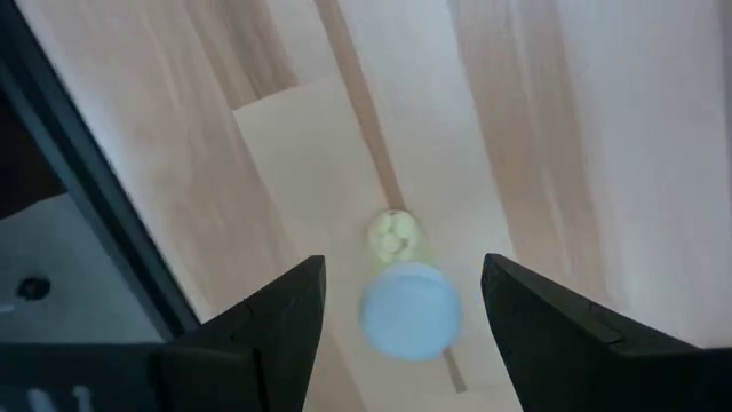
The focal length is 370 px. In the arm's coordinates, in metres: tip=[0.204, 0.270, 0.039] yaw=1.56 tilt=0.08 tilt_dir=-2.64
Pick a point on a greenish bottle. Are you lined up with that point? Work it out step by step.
Greenish bottle: pixel (408, 308)
Where the gripper would land: (405, 269)
Offset right in the image ≈ 0.000 m
Offset up in the image ≈ -0.002 m
Image right, in the arm's axes = (cos(yaw), sin(yaw)) = (cos(1.56), sin(1.56)) = (0.011, 1.000)
Image up, in the arm's axes = (-sin(yaw), cos(yaw)) = (-1.000, 0.011)
Move = offset right × image right + offset up × image up = 0.000 × (0.011, 1.000) + (-0.002) × (-1.000, 0.011) = (0.002, 0.000) m
Goal = tip + move = (0.204, 0.270) + (0.002, 0.000) = (0.206, 0.270) m
Distance to move = √(0.002² + 0.000²) = 0.002 m
Lined up (within 0.02 m)? 0.002 < 0.02, so yes
